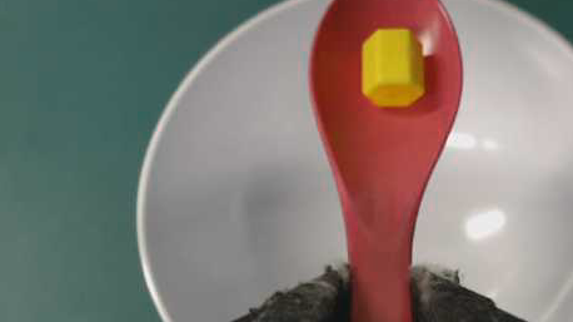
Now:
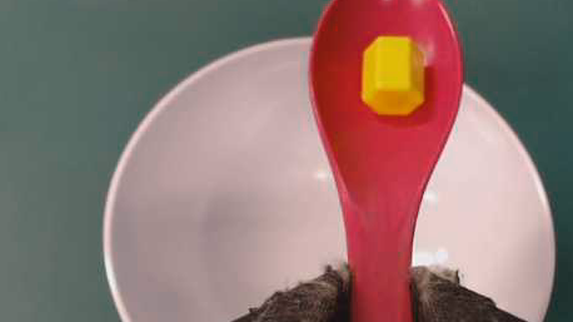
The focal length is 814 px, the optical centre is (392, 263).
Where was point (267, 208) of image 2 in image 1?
[312, 181]
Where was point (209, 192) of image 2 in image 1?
[247, 171]
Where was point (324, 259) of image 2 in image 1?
hidden
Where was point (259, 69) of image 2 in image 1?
[283, 29]
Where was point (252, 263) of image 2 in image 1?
[303, 242]
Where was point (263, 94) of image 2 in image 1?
[291, 57]
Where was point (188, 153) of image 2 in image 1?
[218, 132]
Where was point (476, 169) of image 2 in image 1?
[535, 108]
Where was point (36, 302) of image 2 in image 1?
[86, 311]
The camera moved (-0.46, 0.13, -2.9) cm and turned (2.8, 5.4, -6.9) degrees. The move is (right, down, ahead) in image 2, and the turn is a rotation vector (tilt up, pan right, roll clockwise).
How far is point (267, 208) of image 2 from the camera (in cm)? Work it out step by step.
Same point in image 1: (312, 181)
Lens distortion: small
Without the rotation = (312, 181) rotated by (-2.8, -5.4, 6.9) degrees = (242, 206)
Parallax in x = 242 - 267 = -25 px
Pixels from centre = 242 - 392 = -150 px
Depth = (focal length * move right - pixels from centre * move ahead) / parallax = (814 * (-0.46) - (-150) * (-2.9)) / (-25) = (-374.44 - 435) / (-25) = -809.44 / (-25) = 32.4 cm
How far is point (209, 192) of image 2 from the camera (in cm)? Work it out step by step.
Same point in image 1: (247, 171)
Lens distortion: small
Without the rotation = (247, 171) rotated by (-2.8, -5.4, 6.9) degrees = (177, 188)
Parallax in x = 177 - 209 = -32 px
Pixels from centre = 177 - 392 = -215 px
Depth = (focal length * move right - pixels from centre * move ahead) / parallax = (814 * (-0.46) - (-215) * (-2.9)) / (-32) = (-374.44 - 623.5) / (-32) = -997.94 / (-32) = 31.2 cm
